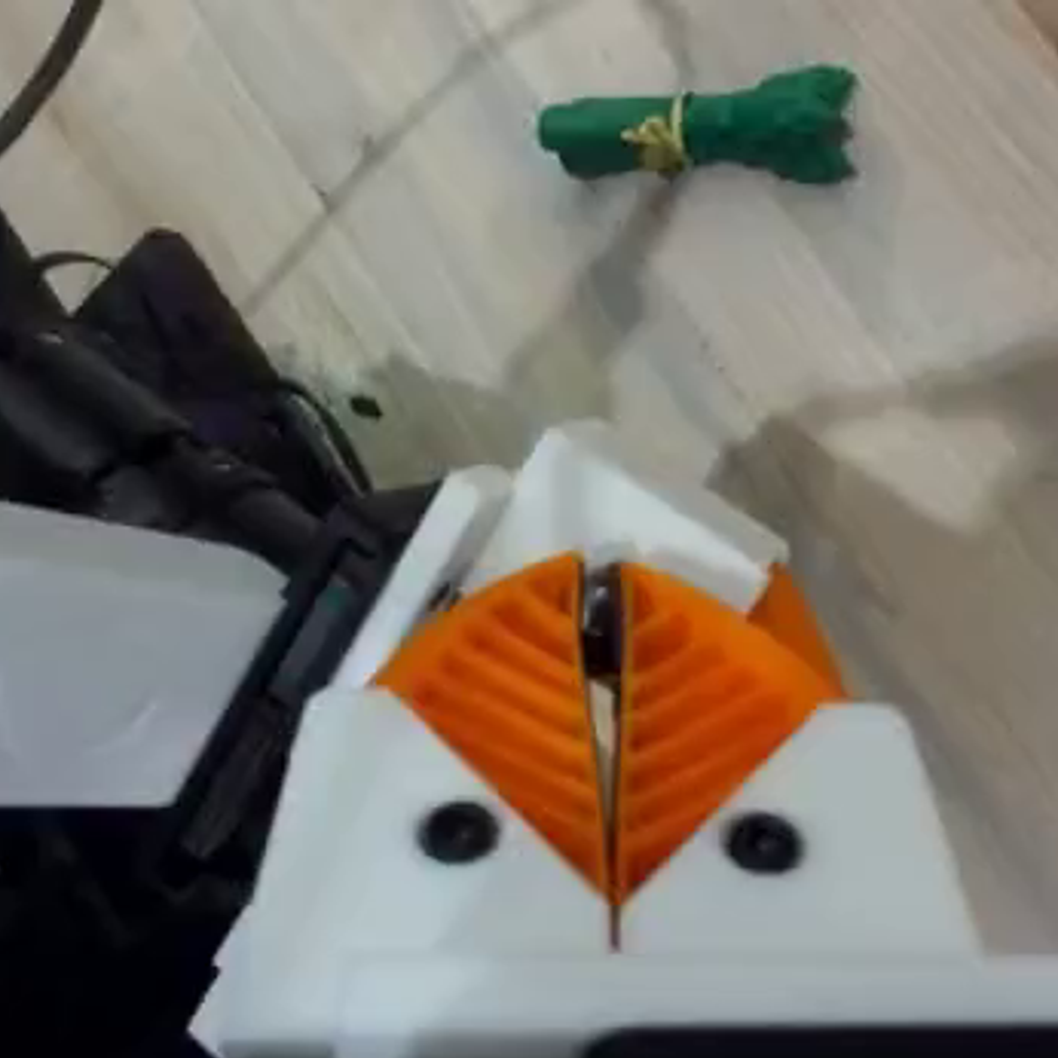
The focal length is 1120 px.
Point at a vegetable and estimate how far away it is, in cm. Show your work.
Pixel: (695, 133)
Endpoints: (536, 125), (851, 125)
Size in pixels = 851 - 536 = 315 px
Physical size: about 10.1 cm
Distance from the camera = focal length * physical size / size in pixels = 1120 * 10.1 / 315 = 35.9 cm
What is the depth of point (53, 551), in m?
0.198
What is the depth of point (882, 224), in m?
0.363
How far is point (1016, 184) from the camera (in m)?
0.347
